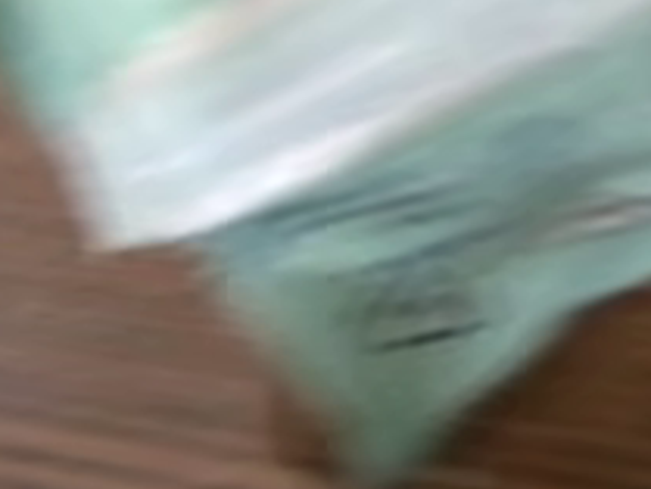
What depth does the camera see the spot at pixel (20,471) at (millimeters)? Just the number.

120

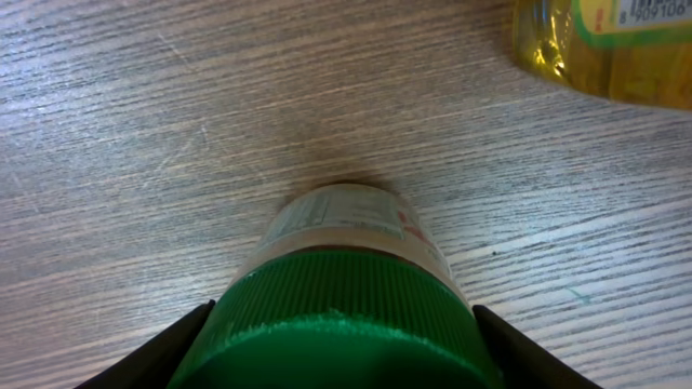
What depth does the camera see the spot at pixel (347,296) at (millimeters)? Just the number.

64

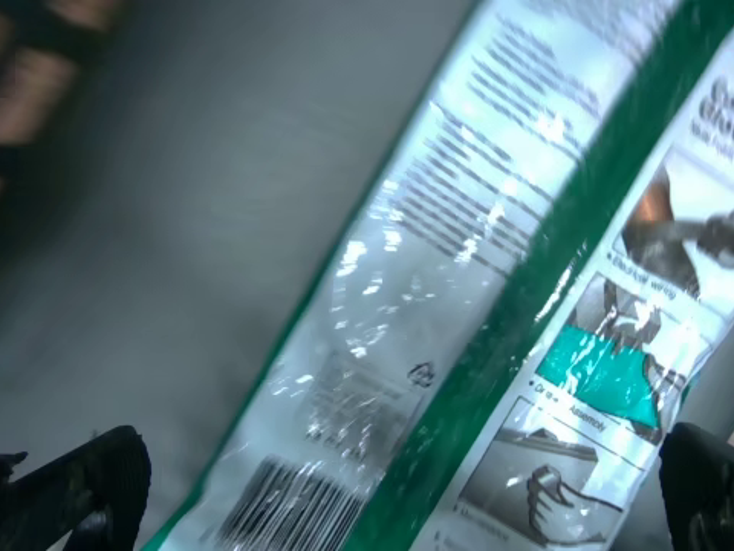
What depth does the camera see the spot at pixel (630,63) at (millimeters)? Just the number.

151

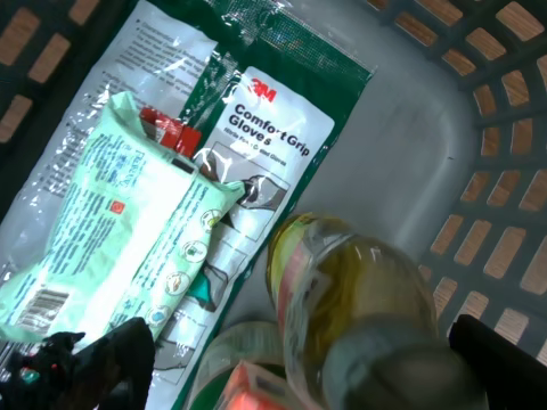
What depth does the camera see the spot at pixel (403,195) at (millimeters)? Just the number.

228

